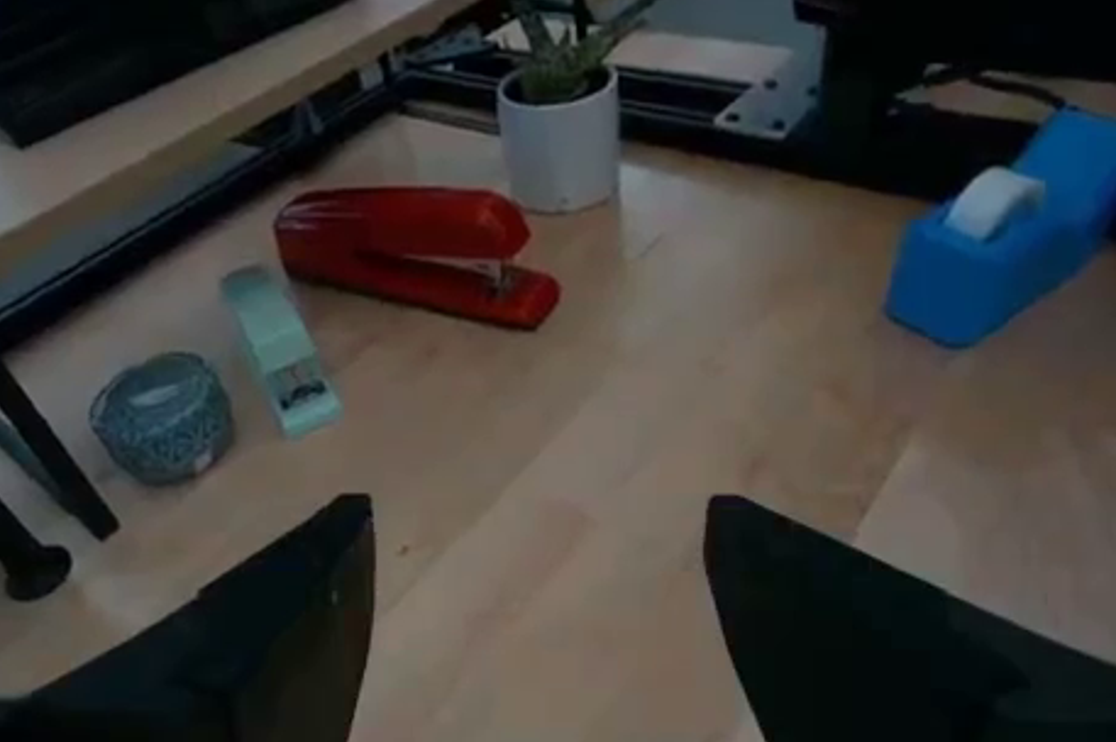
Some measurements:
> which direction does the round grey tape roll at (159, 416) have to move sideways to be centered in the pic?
right
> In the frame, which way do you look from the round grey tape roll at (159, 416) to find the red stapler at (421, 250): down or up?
up
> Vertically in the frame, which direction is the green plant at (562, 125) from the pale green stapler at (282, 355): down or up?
up
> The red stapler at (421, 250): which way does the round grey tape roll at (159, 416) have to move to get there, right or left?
right
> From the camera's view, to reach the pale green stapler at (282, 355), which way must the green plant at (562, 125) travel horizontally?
left
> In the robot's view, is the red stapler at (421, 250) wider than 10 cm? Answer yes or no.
No.
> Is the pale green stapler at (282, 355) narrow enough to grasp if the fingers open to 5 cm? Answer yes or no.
Yes.
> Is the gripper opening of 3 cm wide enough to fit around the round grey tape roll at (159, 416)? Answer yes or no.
No.
